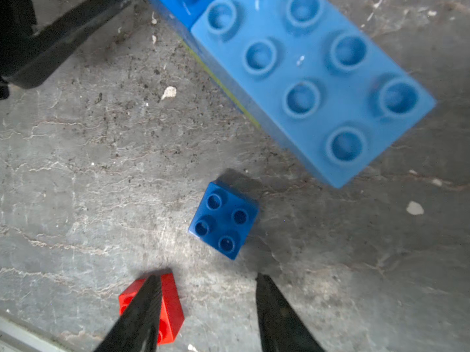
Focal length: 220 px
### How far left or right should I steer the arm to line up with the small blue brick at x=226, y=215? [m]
Roughly 0.007 m to the right for the small blue brick at x=226, y=215.

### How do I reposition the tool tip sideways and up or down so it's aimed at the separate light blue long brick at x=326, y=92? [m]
Approximately 0.031 m to the right and 0.076 m up.

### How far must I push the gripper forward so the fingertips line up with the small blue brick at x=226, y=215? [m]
That'd be 0.037 m.

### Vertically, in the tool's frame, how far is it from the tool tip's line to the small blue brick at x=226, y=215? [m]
0.004 m up relative to the gripper axis.

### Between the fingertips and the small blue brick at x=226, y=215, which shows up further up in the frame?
In the frame, the small blue brick at x=226, y=215 appears further up.

